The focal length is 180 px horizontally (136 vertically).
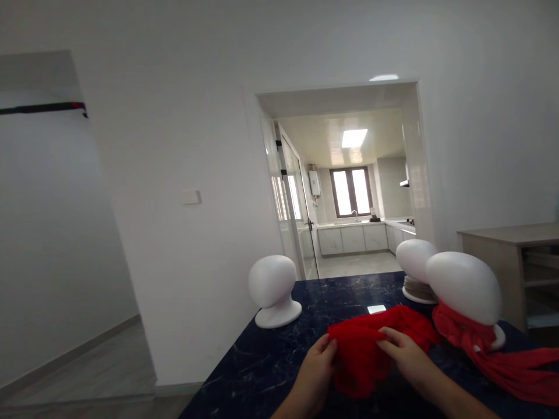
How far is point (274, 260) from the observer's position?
0.710 m

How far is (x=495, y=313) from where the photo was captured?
277mm

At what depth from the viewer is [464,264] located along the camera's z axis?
0.338 metres

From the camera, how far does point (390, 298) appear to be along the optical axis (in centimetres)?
61.9

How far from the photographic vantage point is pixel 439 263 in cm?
38.9

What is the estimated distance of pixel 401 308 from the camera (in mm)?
502

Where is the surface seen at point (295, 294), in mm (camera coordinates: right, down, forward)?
(76, 529, 865)

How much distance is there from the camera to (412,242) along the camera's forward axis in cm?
60.1

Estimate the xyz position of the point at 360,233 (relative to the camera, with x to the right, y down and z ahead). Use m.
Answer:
(1.627, 0.648, 3.430)

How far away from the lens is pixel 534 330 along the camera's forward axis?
446 mm

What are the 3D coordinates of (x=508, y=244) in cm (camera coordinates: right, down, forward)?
(88.4, 18.1, 47.7)

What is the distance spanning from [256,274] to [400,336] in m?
0.482

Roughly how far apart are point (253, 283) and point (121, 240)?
101.9cm

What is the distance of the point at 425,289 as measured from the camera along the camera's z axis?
523mm
